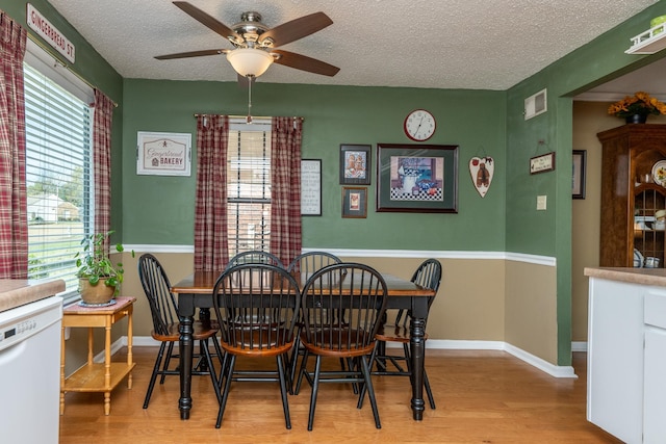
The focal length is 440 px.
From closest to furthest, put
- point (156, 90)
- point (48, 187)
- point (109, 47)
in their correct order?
1. point (48, 187)
2. point (109, 47)
3. point (156, 90)

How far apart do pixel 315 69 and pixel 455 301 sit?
105 inches

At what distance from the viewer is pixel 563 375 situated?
11.8ft

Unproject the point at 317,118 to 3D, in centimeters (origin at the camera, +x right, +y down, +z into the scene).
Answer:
(-15, -103, 438)

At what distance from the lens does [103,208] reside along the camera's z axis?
362cm

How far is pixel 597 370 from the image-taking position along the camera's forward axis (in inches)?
94.5

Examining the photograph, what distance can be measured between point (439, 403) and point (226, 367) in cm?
144

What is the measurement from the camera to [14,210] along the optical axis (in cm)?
235

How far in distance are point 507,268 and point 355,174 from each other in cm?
178

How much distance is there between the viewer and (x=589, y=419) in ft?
8.07

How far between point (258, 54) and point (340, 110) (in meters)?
1.88

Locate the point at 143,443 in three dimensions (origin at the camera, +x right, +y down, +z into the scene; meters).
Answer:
(-1.01, 1.17, 2.35)

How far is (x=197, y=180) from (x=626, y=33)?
3591 mm

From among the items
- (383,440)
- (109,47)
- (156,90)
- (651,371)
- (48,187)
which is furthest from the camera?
(156,90)

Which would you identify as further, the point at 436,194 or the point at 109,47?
the point at 436,194

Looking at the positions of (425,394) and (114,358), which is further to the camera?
(114,358)

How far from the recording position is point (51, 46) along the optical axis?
286 cm

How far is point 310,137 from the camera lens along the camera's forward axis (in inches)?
172

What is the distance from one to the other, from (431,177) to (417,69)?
1054 mm

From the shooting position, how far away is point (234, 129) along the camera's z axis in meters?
4.31

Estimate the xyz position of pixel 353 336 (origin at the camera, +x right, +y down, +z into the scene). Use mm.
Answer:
(128, 722, 2799)

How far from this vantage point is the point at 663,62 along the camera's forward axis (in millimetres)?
3561

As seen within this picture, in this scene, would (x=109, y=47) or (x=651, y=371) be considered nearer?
(x=651, y=371)
